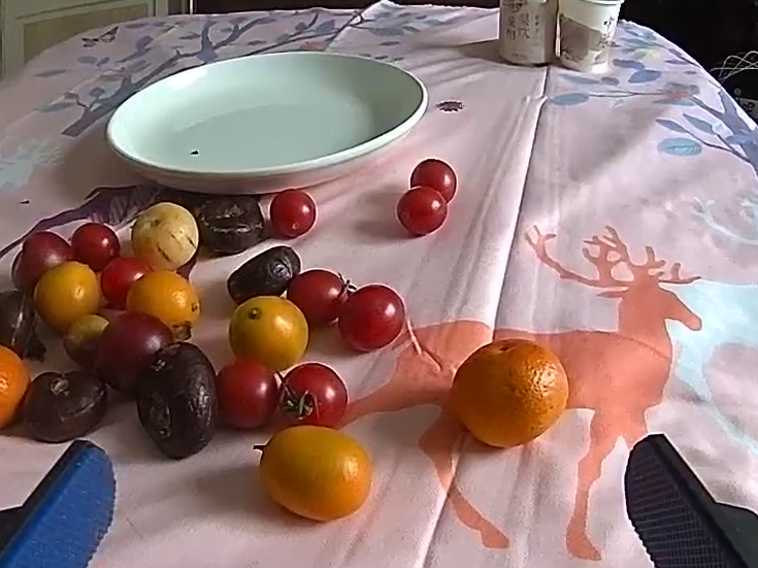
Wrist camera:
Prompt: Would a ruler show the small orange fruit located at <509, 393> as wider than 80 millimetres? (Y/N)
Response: N

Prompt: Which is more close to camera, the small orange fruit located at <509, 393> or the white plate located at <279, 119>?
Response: small orange fruit

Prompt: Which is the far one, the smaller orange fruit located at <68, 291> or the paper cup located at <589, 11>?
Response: paper cup

